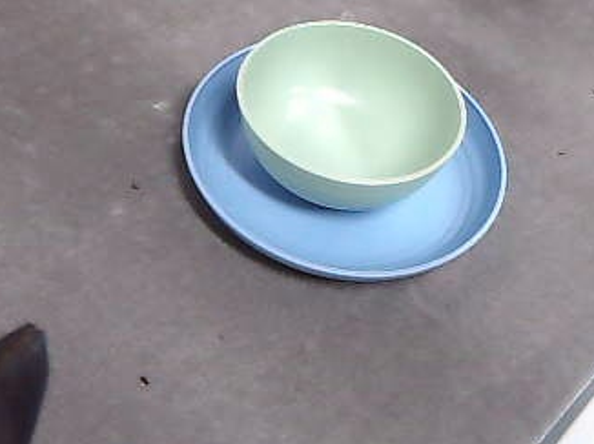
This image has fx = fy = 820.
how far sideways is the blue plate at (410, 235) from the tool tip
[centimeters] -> I'd say 3.2 centimetres to the right.
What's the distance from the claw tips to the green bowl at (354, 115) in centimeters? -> That's about 42.1 centimetres.
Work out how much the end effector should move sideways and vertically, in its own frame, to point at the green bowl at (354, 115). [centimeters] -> Go 0.1 centimetres to the left and 10.0 centimetres down.
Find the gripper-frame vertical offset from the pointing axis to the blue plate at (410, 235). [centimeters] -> It's 15.0 centimetres down.
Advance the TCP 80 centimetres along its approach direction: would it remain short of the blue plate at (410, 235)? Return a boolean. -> false
